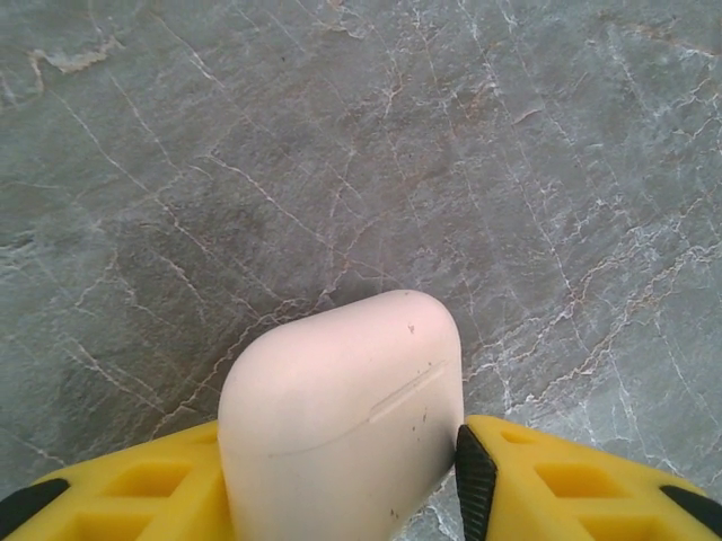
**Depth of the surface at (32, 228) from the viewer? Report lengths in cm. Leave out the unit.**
8.5

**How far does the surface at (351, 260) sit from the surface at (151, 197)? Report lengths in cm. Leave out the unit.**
4.6

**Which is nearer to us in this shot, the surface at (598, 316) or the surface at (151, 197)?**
surface at (151, 197)

